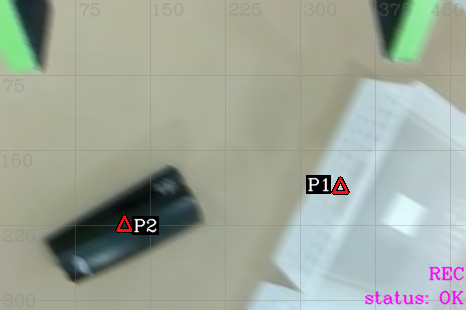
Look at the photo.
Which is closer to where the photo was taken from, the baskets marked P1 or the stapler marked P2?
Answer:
the stapler
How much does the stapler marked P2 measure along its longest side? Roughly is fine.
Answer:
11 centimetres
